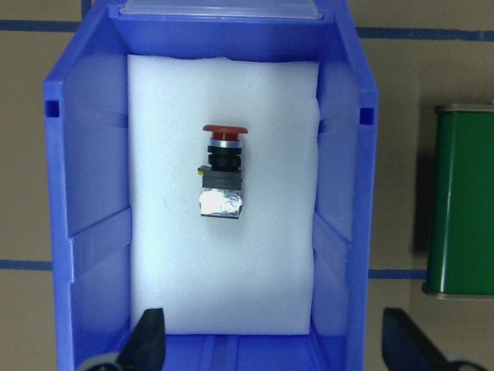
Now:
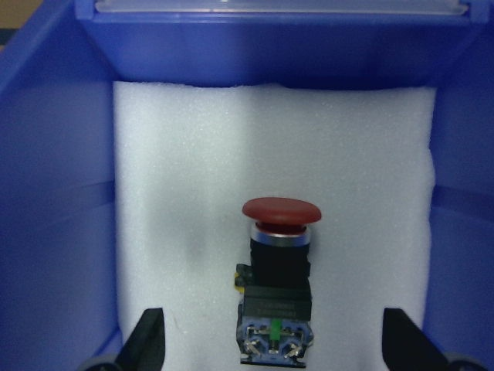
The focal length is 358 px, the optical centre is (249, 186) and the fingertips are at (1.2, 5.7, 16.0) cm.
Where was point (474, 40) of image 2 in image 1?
[329, 34]
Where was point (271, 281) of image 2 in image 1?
[218, 168]
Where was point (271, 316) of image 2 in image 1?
[218, 187]
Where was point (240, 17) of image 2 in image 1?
[200, 18]
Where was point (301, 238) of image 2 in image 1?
[236, 143]
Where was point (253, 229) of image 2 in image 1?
[209, 139]
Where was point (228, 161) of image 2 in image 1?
[196, 104]
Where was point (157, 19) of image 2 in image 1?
[153, 18]
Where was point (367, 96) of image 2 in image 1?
[279, 66]
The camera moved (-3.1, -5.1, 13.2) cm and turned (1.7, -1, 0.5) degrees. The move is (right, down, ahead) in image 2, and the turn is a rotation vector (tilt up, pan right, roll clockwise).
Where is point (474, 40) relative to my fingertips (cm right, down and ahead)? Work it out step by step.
Same point in image 1: (329, 34)
Lens distortion: small
Without the rotation = (329, 34) rotated by (-1.7, 1, -0.5) degrees = (333, 45)
Shift in x = 333 - 474 = -141 px
Pixels from centre = 333 - 249 = 84 px
Depth = (focal length * move right - pixels from centre * move ahead) / shift = (358 * (-3.1) - 84 * 13.2) / (-141) = (-1109.8 - 1108.8) / (-141) = -2218.6 / (-141) = 15.7 cm
Right of the camera = (x - centre x) * depth / focal length = (474 - 249) * 15.7 / 358 = 9.9 cm
Down from the camera = (y - centre y) * depth / focal length = (40 - 186) * 15.7 / 358 = -6.4 cm
From the fingertips = (right, down, depth) - fingertips = (9.9, -6.4, 15.7) - (1.2, 5.7, 16.0) = (8.7, -12.1, -0.3) cm
Between the fingers? no
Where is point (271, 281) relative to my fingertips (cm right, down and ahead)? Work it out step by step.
Same point in image 1: (218, 168)
Lens distortion: small
Without the rotation = (218, 168) rotated by (-1.7, 1, -0.5) degrees = (224, 179)
Shift in y = 179 - 281 = -102 px
Pixels from centre = 179 - 186 = -7 px
Depth = (focal length * move down - pixels from centre * move ahead) / shift = (358 * (-5.1) - (-7) * 13.2) / (-102) = (-1825.8 - (-92.4)) / (-102) = -1733.4 / (-102) = 17.0 cm
Right of the camera = (x - centre x) * depth / focal length = (271 - 249) * 17.0 / 358 = 1.0 cm
Down from the camera = (y - centre y) * depth / focal length = (281 - 186) * 17.0 / 358 = 4.5 cm
From the fingertips = (right, down, depth) - fingertips = (1.0, 4.5, 17.0) - (1.2, 5.7, 16.0) = (-0.2, -1.2, 1.0) cm
Between the fingers? maybe
